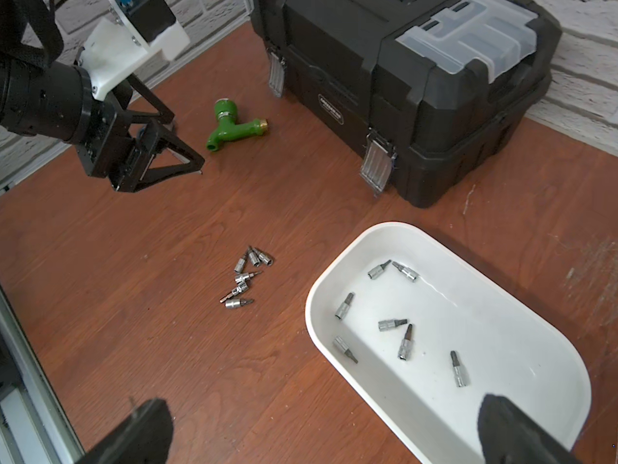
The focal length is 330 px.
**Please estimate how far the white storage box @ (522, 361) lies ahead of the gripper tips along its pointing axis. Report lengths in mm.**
192 millimetres

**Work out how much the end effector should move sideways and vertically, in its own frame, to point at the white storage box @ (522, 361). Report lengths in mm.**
Right: 206 millimetres; down: 181 millimetres

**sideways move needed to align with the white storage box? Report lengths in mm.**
Right: 206 millimetres

